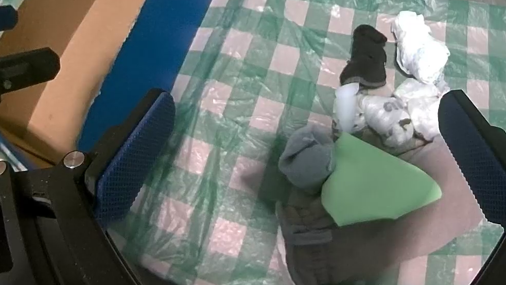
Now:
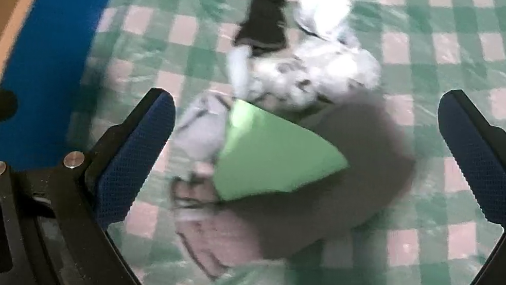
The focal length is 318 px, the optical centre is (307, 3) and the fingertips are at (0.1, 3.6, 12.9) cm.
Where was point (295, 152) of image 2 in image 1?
[398, 183]
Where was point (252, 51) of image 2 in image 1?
[358, 88]
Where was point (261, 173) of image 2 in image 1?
[368, 201]
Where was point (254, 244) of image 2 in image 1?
[348, 266]
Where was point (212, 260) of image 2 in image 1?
[315, 280]
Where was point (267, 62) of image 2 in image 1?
[372, 99]
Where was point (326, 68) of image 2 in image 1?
[426, 110]
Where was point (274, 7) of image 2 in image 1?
[379, 48]
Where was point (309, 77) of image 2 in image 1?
[410, 116]
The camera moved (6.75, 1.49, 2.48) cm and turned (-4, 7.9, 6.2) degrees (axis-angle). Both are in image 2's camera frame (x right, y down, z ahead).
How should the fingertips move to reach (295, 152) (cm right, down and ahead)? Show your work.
Same point in image 1: (398, 183)
Lens distortion: too large to triangulate
Depth by eye: about 21.2 cm
Right of the camera: about -0.9 cm
Down from the camera: about 10.7 cm
Offset = (right, down, depth) - fingertips = (-0.9, 10.7, 21.2) - (0.1, 3.6, 12.9) = (-1.0, 7.1, 8.3) cm
Between the fingers? no
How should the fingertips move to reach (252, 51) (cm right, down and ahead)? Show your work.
Same point in image 1: (358, 88)
Lens distortion: small
Corrected for the turn = (358, 88) rotated by (4, -7.9, -6.2) degrees = (321, 60)
Parallax in x = 321 - 252 = 69 px
Pixels from centre = 321 - 307 = 14 px
Depth = (focal length * move right - pixels from centre * move ahead) / parallax = (318 * 6.75 - 14 * 2.48) / 69 = (2146.5 - 34.72) / 69 = 2111.78 / 69 = 30.6 cm
Right of the camera = (x - centre x) * depth / focal length = (252 - 307) * 30.6 / 318 = -5.3 cm
Down from the camera = (y - centre y) * depth / focal length = (51 - 3) * 30.6 / 318 = 4.6 cm
Offset = (right, down, depth) - fingertips = (-5.3, 4.6, 30.6) - (0.1, 3.6, 12.9) = (-5.4, 1.0, 17.7) cm
Between the fingers? no
